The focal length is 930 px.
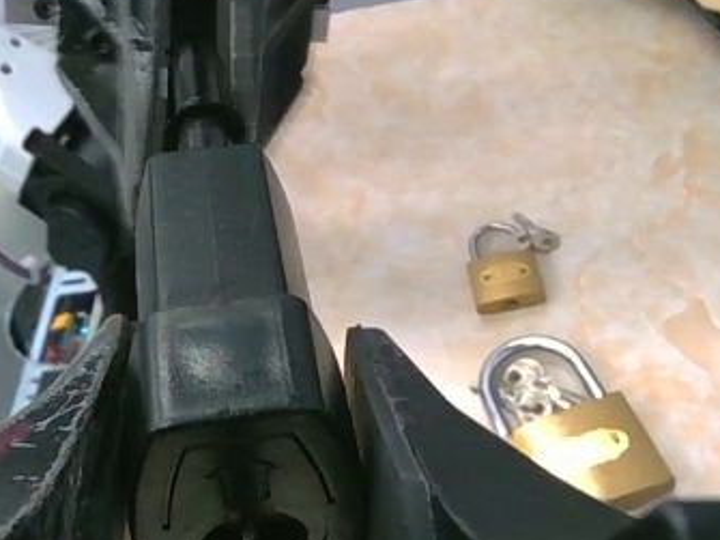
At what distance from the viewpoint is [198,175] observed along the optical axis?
0.130 m

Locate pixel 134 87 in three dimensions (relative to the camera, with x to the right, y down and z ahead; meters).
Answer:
(-0.039, -0.032, 0.156)

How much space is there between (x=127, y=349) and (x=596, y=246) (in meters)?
0.431

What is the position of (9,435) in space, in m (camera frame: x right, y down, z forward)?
(-0.036, 0.017, 0.095)

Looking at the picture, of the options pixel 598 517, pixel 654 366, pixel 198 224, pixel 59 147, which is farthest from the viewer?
pixel 654 366

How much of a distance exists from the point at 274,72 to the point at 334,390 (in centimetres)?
8.4

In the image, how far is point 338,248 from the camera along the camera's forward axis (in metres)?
0.567

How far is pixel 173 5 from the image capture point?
162 millimetres

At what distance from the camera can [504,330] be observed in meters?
0.507

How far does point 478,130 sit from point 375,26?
14.6cm

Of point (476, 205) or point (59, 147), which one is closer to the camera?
point (59, 147)

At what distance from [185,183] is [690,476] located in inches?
14.52

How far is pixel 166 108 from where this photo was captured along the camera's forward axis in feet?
0.517

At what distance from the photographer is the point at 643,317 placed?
492 mm

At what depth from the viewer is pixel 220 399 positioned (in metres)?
0.103

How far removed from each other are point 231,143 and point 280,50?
39 millimetres

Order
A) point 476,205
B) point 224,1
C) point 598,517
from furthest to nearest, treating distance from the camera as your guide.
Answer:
point 476,205 → point 224,1 → point 598,517

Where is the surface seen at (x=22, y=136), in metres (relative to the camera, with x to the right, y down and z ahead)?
(-0.164, -0.065, 0.437)

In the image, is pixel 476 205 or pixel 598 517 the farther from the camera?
pixel 476 205

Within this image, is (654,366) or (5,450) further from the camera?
(654,366)

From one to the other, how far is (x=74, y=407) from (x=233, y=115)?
6.4 centimetres

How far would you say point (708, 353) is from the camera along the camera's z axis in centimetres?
47.2

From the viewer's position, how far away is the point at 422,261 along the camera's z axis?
0.546 metres
